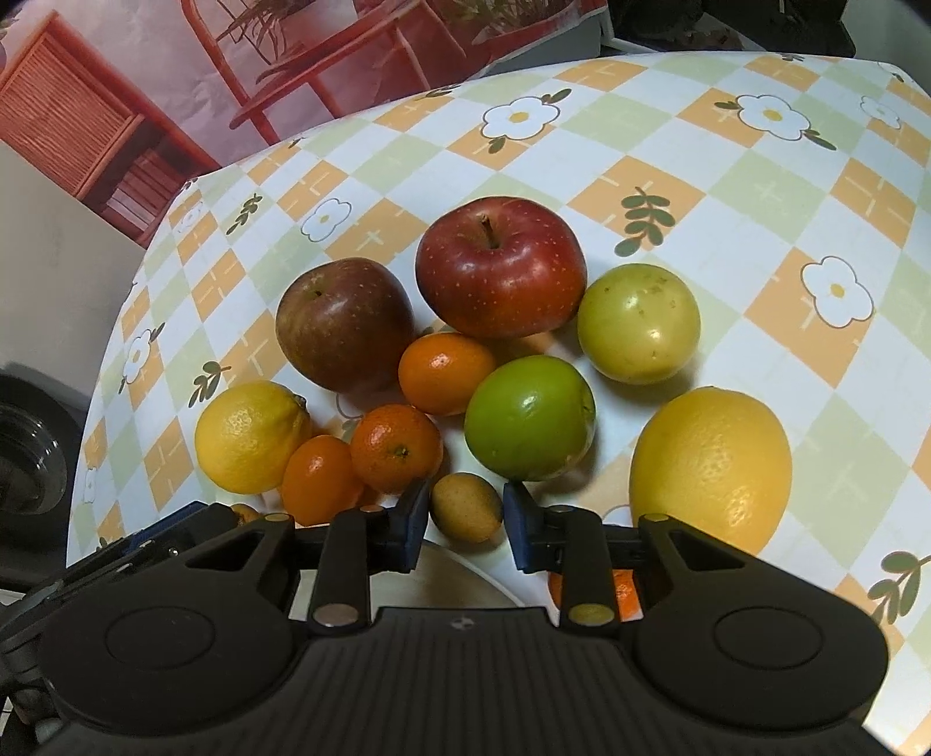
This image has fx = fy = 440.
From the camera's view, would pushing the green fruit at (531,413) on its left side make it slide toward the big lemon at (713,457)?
Yes.

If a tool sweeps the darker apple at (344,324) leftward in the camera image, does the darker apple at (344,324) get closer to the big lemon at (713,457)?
No.

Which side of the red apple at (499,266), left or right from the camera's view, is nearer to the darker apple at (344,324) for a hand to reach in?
Left.

